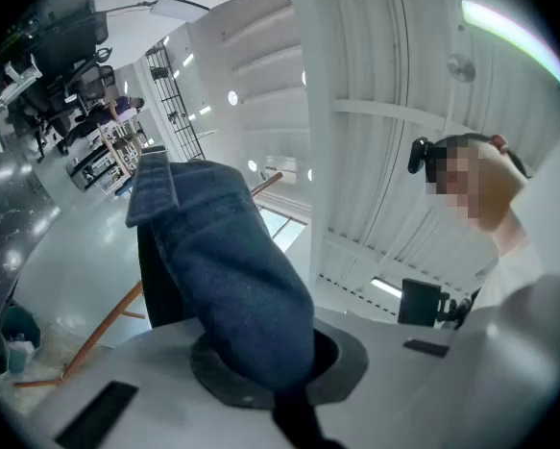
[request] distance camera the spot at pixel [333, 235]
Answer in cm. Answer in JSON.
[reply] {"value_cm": 270.4}
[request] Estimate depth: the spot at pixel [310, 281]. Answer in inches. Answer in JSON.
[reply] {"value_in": 168.1}
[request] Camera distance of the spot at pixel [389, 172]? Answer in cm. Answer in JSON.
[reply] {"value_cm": 144.7}
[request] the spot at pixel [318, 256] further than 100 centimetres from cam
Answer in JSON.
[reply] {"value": true}
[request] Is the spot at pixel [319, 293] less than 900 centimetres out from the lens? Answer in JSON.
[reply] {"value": true}
